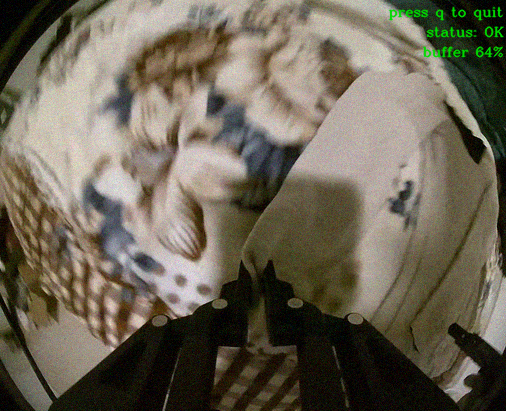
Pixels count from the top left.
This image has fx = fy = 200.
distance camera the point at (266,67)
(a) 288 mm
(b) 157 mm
b
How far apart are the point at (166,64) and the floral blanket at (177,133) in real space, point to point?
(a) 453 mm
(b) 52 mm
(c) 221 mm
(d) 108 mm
d
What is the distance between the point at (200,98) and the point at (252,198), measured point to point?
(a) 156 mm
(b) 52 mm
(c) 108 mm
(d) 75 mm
c
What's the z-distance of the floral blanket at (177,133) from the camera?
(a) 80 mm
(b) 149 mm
b
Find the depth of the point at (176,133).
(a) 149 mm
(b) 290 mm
a
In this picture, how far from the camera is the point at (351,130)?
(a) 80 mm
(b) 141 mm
b
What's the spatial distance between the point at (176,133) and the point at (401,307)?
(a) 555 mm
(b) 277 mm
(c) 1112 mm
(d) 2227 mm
b
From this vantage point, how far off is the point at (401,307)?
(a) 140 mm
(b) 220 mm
a
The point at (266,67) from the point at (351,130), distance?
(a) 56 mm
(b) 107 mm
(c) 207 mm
b
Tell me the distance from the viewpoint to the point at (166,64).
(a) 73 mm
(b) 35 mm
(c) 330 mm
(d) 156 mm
d
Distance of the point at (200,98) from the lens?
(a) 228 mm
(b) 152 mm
b
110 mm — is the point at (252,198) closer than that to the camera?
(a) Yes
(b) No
b
